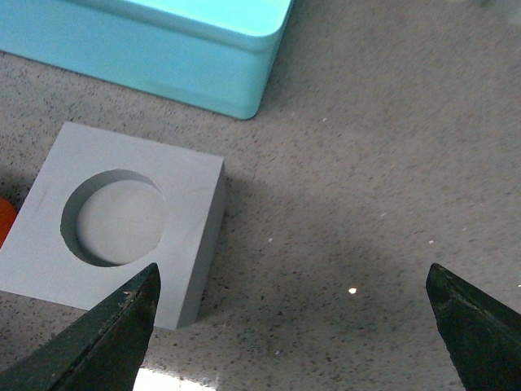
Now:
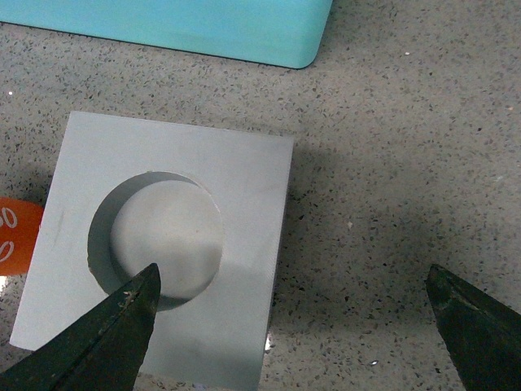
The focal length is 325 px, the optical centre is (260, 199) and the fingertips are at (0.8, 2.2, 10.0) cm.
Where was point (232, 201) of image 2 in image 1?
[175, 195]
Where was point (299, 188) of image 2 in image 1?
[233, 208]
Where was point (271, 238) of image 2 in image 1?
[198, 225]
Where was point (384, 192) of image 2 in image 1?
[299, 217]
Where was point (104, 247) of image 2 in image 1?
[74, 221]
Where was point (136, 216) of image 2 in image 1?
[101, 203]
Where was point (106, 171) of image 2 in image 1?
[85, 165]
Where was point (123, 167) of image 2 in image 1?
[98, 163]
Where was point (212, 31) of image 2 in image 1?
[177, 82]
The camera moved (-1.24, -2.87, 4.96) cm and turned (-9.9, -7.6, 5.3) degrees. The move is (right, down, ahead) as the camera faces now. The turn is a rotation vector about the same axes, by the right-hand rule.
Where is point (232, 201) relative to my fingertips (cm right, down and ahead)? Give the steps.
Same point in image 1: (175, 195)
Lens distortion: small
Corrected for the turn = (175, 195) rotated by (9.9, 7.6, -5.3) degrees = (216, 145)
Disparity in y = 145 - 201 = -56 px
Pixels from centre = 145 - 199 = -54 px
Depth = (focal length · move down - pixels from centre · move ahead) / disparity = (325 · (-2.87) - (-54) · 4.96) / (-56) = (-932.75 - (-267.84)) / (-56) = -664.91 / (-56) = 11.9 cm
Right of the camera = (x - centre x) · depth / focal length = (232 - 260) · 11.9 / 325 = -1.0 cm
Down from the camera = (y - centre y) · depth / focal length = (201 - 199) · 11.9 / 325 = 0.1 cm
From the fingertips = (right, down, depth) - fingertips = (-1.0, 0.1, 11.9) - (0.8, 2.2, 10.0) = (-1.8, -2.1, 1.9) cm
If I closed now, would that point be between the fingertips? no
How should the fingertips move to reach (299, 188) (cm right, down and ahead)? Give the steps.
Same point in image 1: (233, 208)
Lens distortion: small
Corrected for the turn = (233, 208) rotated by (9.9, 7.6, -5.3) degrees = (275, 152)
Disparity in y = 152 - 188 = -36 px
Pixels from centre = 152 - 199 = -47 px
Depth = (focal length · move down - pixels from centre · move ahead) / disparity = (325 · (-2.87) - (-47) · 4.96) / (-36) = (-932.75 - (-233.12)) / (-36) = -699.63 / (-36) = 19.4 cm
Right of the camera = (x - centre x) · depth / focal length = (299 - 260) · 19.4 / 325 = 2.3 cm
Down from the camera = (y - centre y) · depth / focal length = (188 - 199) · 19.4 / 325 = -0.7 cm
From the fingertips = (right, down, depth) - fingertips = (2.3, -0.7, 19.4) - (0.8, 2.2, 10.0) = (1.5, -2.9, 9.4) cm
If I closed now, would that point be between the fingertips? no
